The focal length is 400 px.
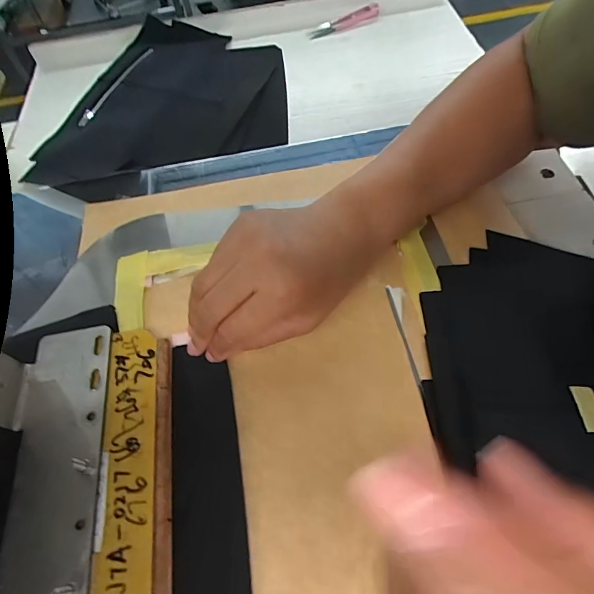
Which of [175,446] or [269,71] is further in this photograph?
[269,71]

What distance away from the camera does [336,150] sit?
38.0 cm

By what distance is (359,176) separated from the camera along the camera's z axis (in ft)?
0.947

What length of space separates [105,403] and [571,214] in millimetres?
396

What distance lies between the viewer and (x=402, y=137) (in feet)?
0.990

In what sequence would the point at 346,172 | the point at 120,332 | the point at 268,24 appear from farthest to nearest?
the point at 268,24 → the point at 346,172 → the point at 120,332

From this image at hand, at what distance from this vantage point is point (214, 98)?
1.490 ft

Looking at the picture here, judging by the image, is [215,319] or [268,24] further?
[268,24]

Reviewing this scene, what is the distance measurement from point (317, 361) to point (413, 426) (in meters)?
0.072

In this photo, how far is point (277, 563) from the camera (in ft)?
0.716

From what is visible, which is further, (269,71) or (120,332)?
(269,71)

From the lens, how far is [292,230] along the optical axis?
0.248m

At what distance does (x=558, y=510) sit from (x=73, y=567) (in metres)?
0.234

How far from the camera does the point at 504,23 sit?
202.9 centimetres

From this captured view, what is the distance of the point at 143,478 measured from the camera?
23.8 centimetres

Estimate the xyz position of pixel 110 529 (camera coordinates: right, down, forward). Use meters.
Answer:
(-0.104, 0.130, 0.225)

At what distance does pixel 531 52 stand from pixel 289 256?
0.247 meters

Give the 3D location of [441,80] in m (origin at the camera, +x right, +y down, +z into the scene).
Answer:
(0.161, -0.242, 0.447)

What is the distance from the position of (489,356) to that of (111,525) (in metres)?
0.252

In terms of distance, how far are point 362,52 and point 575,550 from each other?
528 mm

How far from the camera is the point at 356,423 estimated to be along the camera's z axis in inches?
9.84

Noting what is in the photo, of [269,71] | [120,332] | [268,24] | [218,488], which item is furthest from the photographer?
[268,24]

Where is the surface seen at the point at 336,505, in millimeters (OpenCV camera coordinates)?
(22, 118, 228)
